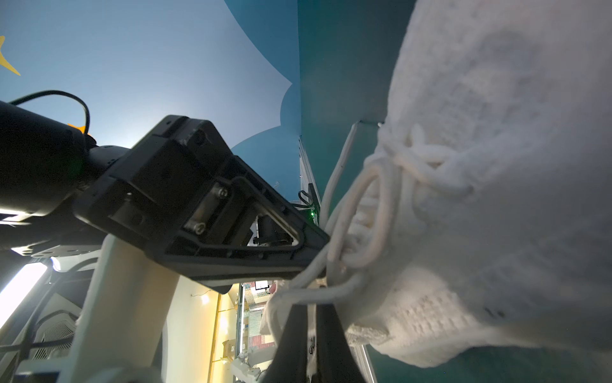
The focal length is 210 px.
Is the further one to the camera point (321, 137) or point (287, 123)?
point (287, 123)

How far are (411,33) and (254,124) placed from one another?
65.5cm

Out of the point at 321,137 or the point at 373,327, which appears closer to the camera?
the point at 373,327

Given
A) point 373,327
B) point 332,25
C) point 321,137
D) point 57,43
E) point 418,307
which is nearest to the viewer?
point 418,307

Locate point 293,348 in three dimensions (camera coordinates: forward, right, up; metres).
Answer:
(0.063, -0.004, -0.047)

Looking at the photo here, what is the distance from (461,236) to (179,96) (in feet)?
2.357

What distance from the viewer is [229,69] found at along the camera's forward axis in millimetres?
579

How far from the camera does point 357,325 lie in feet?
0.379

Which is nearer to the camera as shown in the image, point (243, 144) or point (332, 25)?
point (332, 25)

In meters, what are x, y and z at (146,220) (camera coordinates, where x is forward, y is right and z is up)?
(0.106, -0.080, -0.020)

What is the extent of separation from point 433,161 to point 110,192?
0.131 metres

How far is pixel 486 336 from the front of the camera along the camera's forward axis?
7.0 cm

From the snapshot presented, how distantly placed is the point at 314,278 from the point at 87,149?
0.641ft

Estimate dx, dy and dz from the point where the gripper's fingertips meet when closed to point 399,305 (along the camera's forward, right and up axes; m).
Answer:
(0.002, 0.042, -0.004)

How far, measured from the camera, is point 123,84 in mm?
571

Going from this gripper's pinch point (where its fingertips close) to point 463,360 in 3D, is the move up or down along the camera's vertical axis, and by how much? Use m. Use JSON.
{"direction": "down", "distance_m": 0.043}

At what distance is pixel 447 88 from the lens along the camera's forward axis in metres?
0.063

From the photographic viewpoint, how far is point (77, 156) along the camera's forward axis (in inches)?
5.95

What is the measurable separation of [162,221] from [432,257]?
0.120 metres

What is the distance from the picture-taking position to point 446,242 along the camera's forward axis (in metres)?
0.067

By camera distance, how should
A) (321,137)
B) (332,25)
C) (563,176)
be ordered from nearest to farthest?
(563,176) → (332,25) → (321,137)

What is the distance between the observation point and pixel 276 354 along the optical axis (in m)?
0.062

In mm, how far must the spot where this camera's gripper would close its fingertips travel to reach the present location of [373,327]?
47

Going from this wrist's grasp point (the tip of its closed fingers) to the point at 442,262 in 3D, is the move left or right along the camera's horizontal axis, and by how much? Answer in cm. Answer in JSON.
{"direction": "right", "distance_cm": 4.6}

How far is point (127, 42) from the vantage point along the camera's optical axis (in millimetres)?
519

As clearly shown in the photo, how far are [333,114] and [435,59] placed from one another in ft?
0.793

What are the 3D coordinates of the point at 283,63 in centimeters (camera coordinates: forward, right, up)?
(58.0, -6.7, 28.3)
